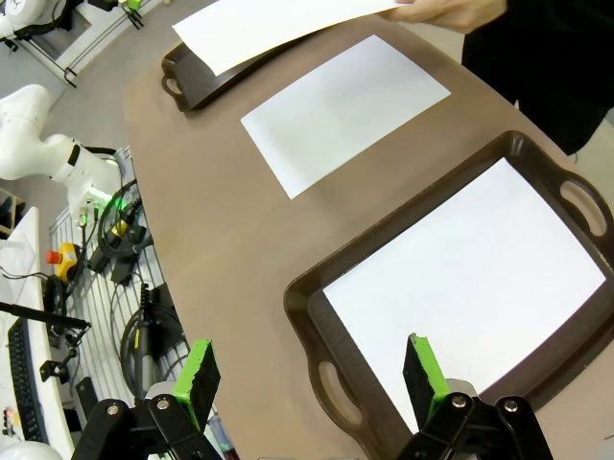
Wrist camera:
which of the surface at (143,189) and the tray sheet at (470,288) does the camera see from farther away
The surface at (143,189)
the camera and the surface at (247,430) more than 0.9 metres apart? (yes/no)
No
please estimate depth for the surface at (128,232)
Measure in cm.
77.0 centimetres
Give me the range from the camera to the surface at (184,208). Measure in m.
0.569 metres
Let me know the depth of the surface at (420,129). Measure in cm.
46.9 centimetres
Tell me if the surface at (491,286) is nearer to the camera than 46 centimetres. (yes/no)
Yes
